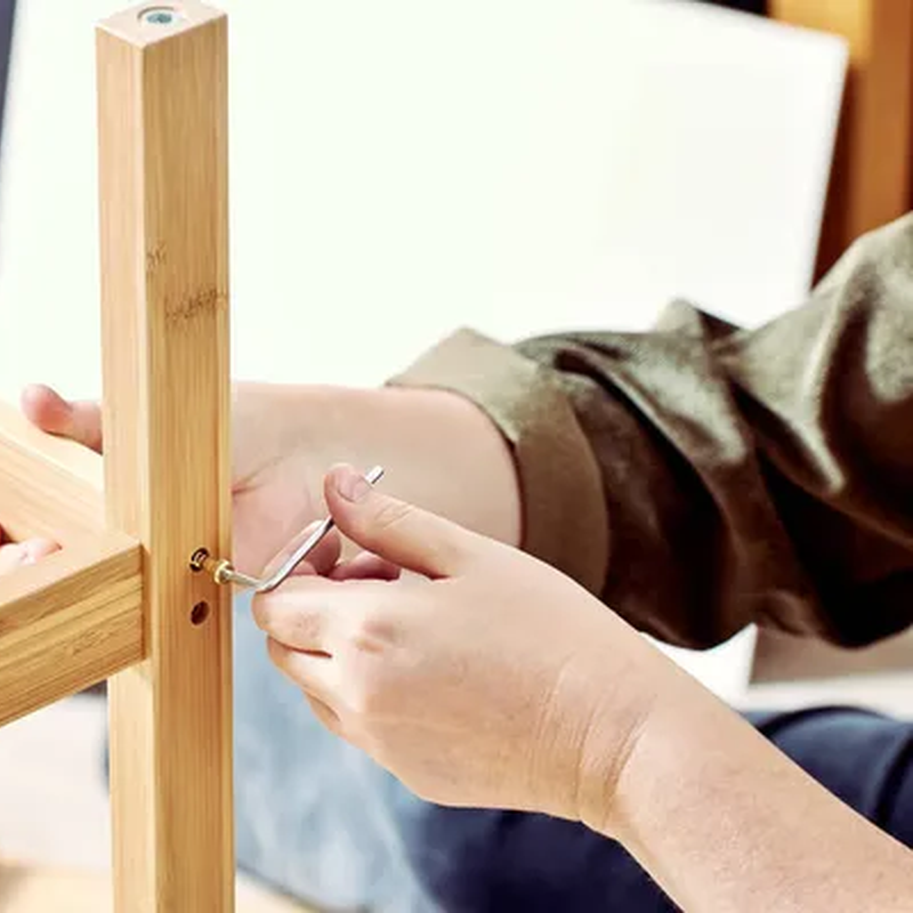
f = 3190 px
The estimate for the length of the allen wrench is six centimetres.
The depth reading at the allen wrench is ninety-six centimetres.
